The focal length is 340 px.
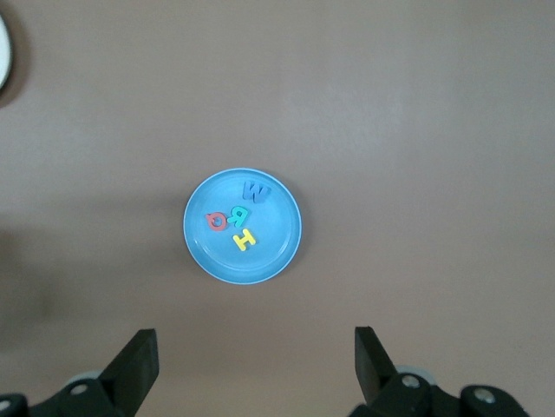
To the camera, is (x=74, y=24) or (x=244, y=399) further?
(x=244, y=399)

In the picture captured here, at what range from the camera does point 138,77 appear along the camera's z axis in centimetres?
55.3

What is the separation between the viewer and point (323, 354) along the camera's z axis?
0.616 m

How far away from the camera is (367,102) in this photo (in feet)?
1.802

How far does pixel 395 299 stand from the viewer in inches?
23.52

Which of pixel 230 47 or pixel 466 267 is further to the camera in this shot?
pixel 466 267

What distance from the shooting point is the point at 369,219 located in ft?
1.894

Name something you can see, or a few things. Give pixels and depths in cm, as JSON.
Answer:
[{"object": "blue plate", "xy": [277, 234], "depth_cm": 57.8}]

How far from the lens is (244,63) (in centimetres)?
54.5

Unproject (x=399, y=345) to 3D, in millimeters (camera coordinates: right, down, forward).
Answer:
(219, 247, 610)

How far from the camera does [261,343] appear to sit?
616 mm

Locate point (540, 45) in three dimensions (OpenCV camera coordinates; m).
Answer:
(0.415, -0.261, 0.529)

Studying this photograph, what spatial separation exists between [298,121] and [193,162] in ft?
0.622

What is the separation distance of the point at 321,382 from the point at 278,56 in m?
0.584

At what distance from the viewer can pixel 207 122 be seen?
0.561 metres

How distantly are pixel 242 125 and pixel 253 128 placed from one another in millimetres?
19

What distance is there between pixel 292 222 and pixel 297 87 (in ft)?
0.732
